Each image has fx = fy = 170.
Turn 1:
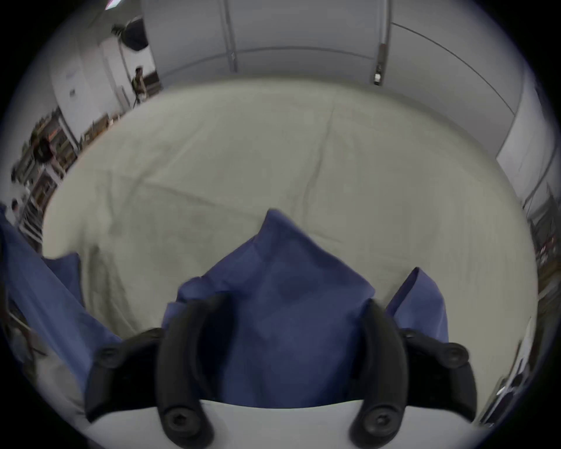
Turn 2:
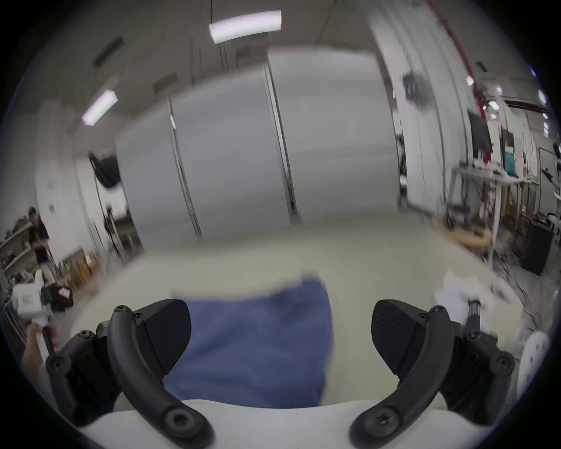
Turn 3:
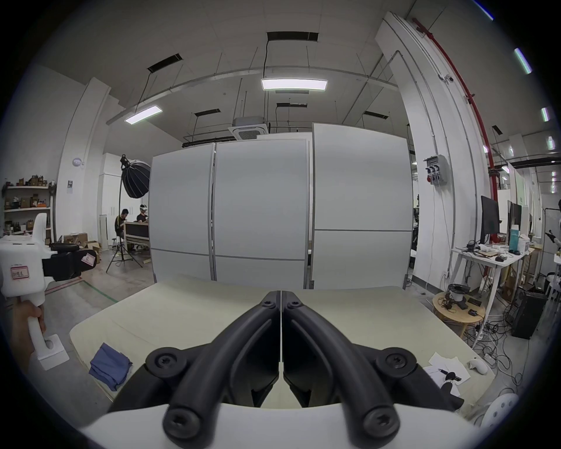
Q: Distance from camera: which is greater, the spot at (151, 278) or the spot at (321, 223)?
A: The spot at (151, 278)
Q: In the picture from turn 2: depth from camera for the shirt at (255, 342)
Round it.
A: 38 centimeters
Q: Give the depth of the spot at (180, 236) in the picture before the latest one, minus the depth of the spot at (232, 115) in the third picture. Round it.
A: -459 centimeters
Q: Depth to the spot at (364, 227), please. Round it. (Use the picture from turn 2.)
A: 90 centimeters
